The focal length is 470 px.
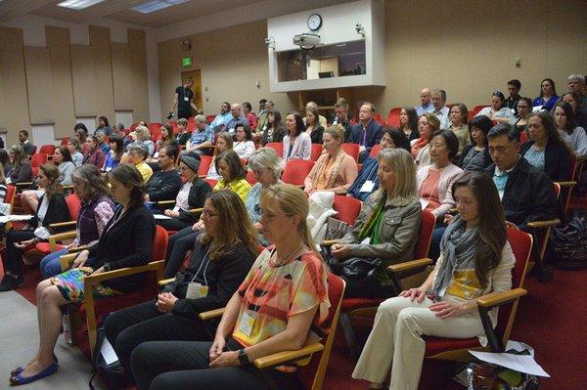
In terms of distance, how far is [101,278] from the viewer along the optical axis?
8.05ft

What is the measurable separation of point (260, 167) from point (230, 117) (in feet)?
17.5

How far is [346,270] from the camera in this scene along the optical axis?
2418 millimetres

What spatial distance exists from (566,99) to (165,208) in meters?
4.36

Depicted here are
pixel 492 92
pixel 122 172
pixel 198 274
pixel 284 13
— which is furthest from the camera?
pixel 284 13

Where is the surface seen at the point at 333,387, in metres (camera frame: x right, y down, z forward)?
(0.18, 0.90, 2.19)

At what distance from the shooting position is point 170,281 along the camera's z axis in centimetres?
237

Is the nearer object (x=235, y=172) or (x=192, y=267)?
(x=192, y=267)

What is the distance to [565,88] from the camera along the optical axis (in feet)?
22.2

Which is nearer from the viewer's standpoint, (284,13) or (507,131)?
(507,131)

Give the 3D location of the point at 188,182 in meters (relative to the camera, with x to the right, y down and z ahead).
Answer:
(-0.95, -0.11, 4.24)

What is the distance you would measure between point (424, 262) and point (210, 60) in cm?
1028

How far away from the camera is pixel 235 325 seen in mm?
1868

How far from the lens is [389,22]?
8.33 m

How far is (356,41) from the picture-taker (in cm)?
821

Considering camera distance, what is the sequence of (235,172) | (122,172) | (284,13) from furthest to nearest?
(284,13) > (235,172) > (122,172)

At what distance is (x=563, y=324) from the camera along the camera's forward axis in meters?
2.60

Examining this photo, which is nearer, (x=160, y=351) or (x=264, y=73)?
(x=160, y=351)

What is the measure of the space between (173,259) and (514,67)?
6297mm

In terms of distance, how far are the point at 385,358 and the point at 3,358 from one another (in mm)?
2233

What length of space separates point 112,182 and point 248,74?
8.49 metres

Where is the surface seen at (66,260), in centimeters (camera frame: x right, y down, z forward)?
(-138, 40, 285)

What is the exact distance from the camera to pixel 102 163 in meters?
7.01
